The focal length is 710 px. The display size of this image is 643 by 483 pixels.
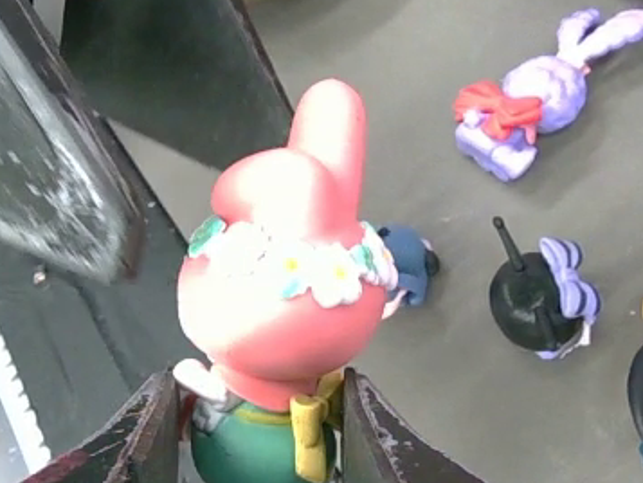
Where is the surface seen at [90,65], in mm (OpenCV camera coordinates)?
(-60, -46, 184)

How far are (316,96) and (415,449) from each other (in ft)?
0.240

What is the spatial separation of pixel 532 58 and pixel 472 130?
0.214ft

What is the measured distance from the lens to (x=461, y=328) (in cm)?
29.8

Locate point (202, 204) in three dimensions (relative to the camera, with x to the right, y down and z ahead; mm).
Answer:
(-63, -19, 372)

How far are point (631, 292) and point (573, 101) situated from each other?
8.1cm

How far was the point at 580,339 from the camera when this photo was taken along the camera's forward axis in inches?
10.60

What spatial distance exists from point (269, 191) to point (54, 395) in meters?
0.275

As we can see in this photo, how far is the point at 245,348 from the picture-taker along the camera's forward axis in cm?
12.3

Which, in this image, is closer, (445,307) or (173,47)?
(173,47)

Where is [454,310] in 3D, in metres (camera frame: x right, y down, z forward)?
(0.056, 0.030, 0.302)

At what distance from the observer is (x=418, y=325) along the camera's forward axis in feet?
1.001

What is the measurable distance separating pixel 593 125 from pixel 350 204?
0.218 metres

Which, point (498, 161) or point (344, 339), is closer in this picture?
point (344, 339)

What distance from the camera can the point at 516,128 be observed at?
297 mm

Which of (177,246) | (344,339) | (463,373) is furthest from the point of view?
(177,246)

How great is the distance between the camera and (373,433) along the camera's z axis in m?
0.107

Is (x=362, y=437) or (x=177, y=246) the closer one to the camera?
(x=362, y=437)

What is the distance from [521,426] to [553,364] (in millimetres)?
27

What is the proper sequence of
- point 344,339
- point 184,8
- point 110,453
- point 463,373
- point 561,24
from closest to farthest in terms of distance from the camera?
point 110,453, point 344,339, point 184,8, point 463,373, point 561,24

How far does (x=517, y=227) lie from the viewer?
30.8 cm

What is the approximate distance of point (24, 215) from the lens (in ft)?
0.370

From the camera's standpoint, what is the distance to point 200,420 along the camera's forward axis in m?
0.140
